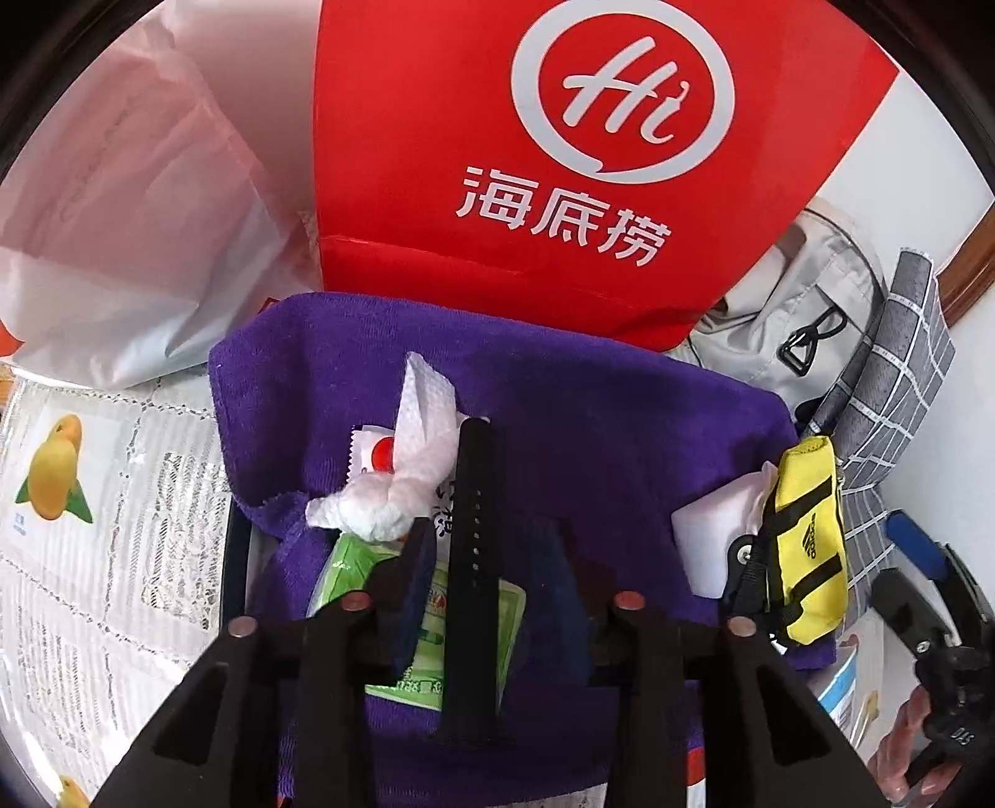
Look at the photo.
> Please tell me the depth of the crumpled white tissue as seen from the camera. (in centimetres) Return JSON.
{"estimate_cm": 13.1}
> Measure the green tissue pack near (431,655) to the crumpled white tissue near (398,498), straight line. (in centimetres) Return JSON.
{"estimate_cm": 5.7}
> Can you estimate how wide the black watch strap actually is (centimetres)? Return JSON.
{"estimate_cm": 1.7}
